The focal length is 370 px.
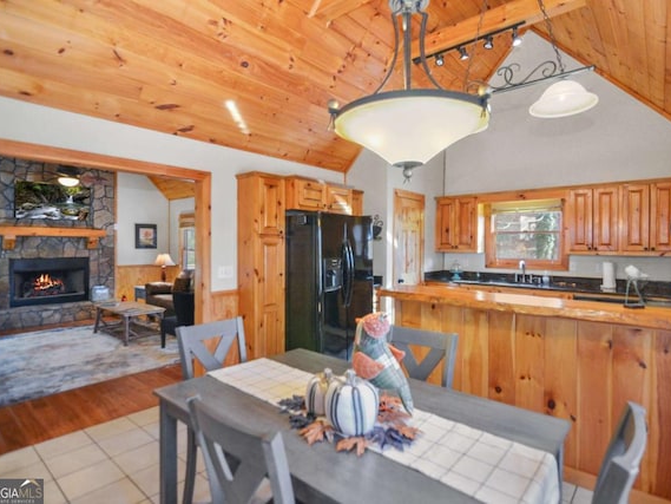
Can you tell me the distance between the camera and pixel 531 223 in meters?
4.99

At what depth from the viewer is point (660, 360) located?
1.81 m

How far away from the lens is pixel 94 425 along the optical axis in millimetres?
2947

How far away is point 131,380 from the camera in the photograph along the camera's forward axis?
388cm

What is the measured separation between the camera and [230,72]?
9.79 feet

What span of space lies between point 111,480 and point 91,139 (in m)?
2.38

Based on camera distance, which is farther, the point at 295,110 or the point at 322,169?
the point at 322,169

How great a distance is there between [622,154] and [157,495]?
5.41m

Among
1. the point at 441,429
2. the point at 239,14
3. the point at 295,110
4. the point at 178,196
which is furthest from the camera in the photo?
the point at 178,196

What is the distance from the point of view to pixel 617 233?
4.05 meters

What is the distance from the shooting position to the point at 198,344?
2.11 m

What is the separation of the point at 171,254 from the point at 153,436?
629 centimetres

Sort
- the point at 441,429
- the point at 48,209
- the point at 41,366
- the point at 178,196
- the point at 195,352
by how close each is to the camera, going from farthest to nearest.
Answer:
the point at 178,196, the point at 48,209, the point at 41,366, the point at 195,352, the point at 441,429

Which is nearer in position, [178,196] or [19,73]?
[19,73]

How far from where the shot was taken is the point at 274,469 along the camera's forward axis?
2.84 ft

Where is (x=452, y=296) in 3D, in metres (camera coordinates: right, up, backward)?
(0.77, -0.29, -2.39)

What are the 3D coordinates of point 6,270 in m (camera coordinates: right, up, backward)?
(-5.45, -0.31, -6.25)

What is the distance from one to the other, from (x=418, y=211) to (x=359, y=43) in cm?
253

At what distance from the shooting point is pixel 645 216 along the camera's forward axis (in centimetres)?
389

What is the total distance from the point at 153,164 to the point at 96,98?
625 millimetres

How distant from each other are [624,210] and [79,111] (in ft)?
17.4

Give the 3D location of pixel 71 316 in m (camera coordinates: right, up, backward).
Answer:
(-4.82, -1.18, -6.85)

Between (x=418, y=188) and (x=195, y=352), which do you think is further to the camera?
(x=418, y=188)
